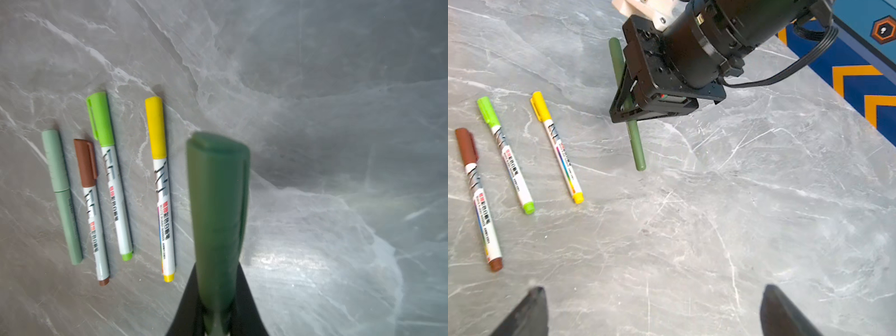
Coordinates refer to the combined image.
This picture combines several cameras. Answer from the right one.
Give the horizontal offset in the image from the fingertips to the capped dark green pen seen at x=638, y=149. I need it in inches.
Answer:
left 0.8
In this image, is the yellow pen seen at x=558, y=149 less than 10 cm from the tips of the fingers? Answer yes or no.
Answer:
No
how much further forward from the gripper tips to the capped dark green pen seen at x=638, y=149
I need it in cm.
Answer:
21.5
